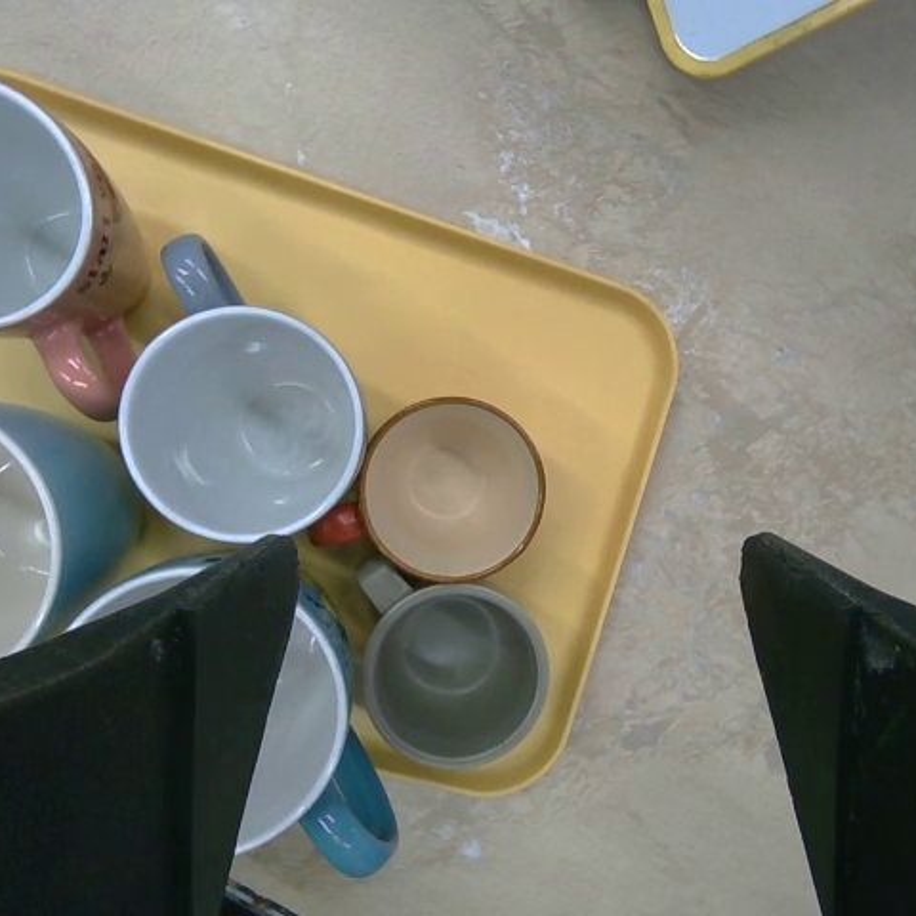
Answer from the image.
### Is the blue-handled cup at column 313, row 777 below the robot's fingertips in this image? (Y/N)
Y.

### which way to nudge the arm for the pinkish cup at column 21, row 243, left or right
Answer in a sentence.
With the gripper as reference, the pinkish cup at column 21, row 243 sits to the left.

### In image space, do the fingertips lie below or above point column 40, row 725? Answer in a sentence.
The fingertips appear above point column 40, row 725 in the camera image.

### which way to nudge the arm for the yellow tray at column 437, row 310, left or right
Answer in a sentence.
With the gripper as reference, the yellow tray at column 437, row 310 sits to the left.

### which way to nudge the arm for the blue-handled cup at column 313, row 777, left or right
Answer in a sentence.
With the gripper as reference, the blue-handled cup at column 313, row 777 sits to the left.

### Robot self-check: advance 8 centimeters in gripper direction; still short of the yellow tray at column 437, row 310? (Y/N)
Y

